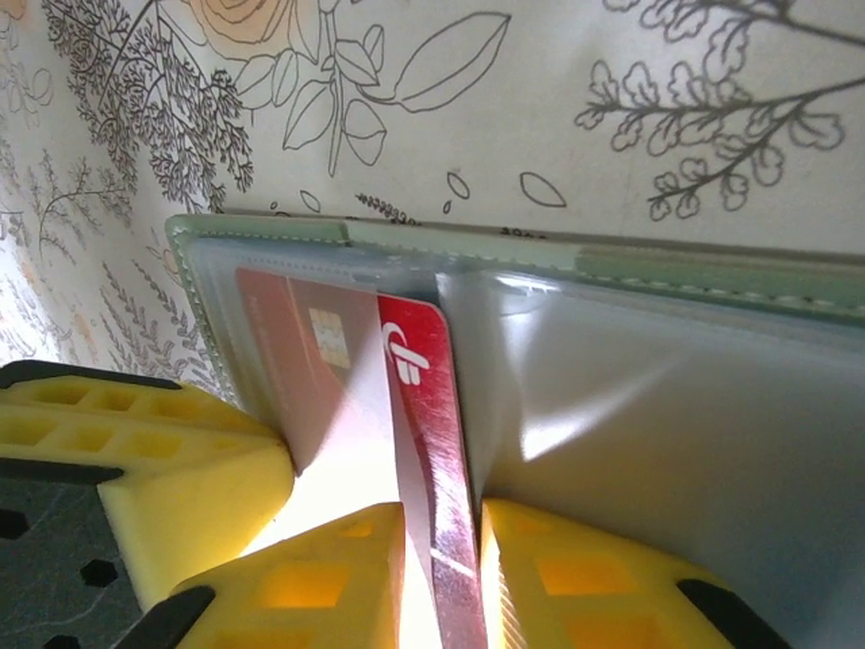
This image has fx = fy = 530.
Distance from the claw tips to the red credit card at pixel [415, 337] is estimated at 1.4 inches.
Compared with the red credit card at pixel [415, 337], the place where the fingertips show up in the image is lower.
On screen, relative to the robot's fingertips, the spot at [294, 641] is lower.
